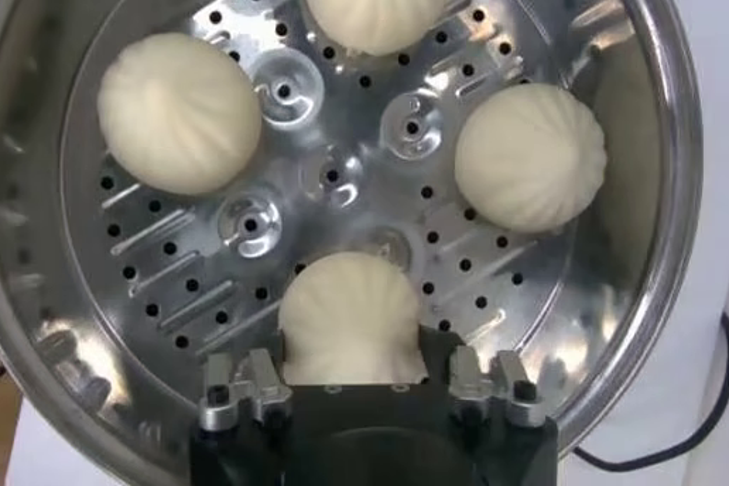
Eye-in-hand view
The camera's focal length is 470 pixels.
Measure the width of the small cream-white steamed baozi at pixel <530, 147> from the image.
(a) 0.15 m
(b) 0.07 m
(b) 0.07 m
